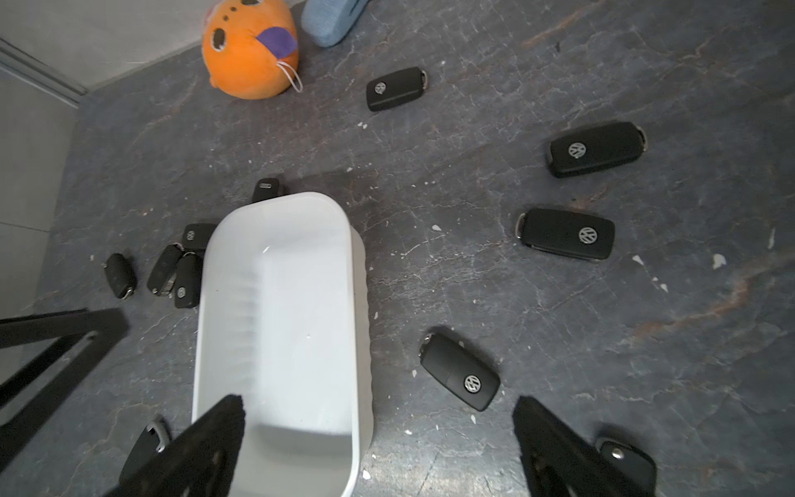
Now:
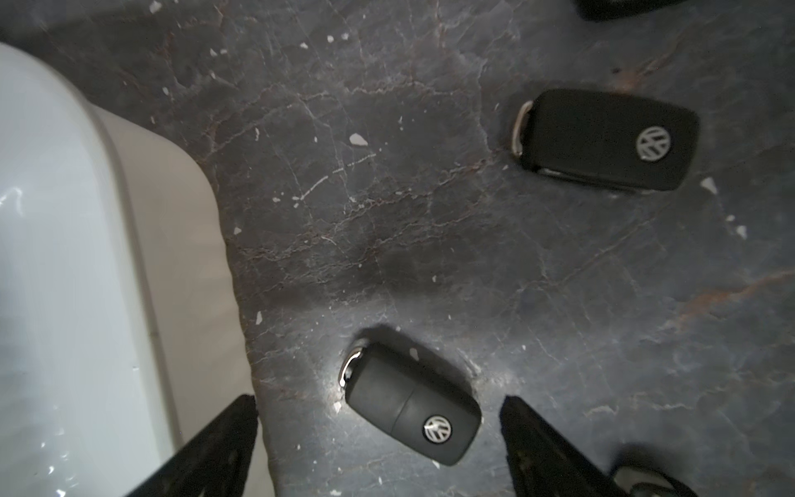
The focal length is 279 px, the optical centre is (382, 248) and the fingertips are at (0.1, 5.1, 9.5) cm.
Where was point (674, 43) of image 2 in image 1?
[605, 187]
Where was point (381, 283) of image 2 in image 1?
[444, 301]
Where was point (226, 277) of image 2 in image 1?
[365, 290]
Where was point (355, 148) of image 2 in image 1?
[435, 231]
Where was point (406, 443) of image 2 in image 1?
[453, 392]
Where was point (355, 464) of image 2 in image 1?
[422, 413]
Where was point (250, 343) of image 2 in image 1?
[370, 329]
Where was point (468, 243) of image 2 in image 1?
[494, 283]
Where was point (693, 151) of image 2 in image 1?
[613, 240]
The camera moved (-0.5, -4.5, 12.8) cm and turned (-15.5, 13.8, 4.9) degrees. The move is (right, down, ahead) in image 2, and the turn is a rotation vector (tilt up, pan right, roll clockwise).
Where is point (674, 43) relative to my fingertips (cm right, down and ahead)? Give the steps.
Same point in image 1: (605, 187)
Lens distortion: small
With the camera's turn undone = (605, 187) rotated by (15.5, -13.8, -4.9) degrees = (518, 101)
Shift in x = 518 - 674 = -156 px
Pixels from centre = 518 - 382 = 136 px
Depth = (focal length * move right - pixels from centre * move ahead) / shift = (279 * (-0.5) - 136 * 12.8) / (-156) = (-139.5 - 1740.8) / (-156) = -1880.3 / (-156) = 12.1 cm
Right of the camera ≈ 12.7 cm
Down from the camera ≈ -8.3 cm
Offset = (right, down, depth) - fingertips = (12.7, -8.3, 12.1) - (0.1, 5.1, 9.5) = (12.6, -13.4, 2.6) cm
If I closed now, would that point be between the fingertips? no
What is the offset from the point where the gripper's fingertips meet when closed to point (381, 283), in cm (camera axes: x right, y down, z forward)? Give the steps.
Same point in image 1: (444, 301)
Lens distortion: small
With the camera's turn undone = (444, 301) rotated by (15.5, -13.8, -4.9) degrees = (376, 222)
Shift in y = 222 - 283 = -61 px
Pixels from centre = 222 - 248 = -26 px
Depth = (focal length * move down - pixels from centre * move ahead) / shift = (279 * (-4.5) - (-26) * 12.8) / (-61) = (-1255.5 - (-332.8)) / (-61) = -922.7 / (-61) = 15.1 cm
Right of the camera = (x - centre x) * depth / focal length = (381 - 382) * 15.1 / 279 = -0.1 cm
Down from the camera = (y - centre y) * depth / focal length = (283 - 248) * 15.1 / 279 = 1.9 cm
Offset = (right, down, depth) - fingertips = (-0.1, 1.9, 15.1) - (0.1, 5.1, 9.5) = (-0.2, -3.2, 5.6) cm
If I closed now, would that point be between the fingertips? no
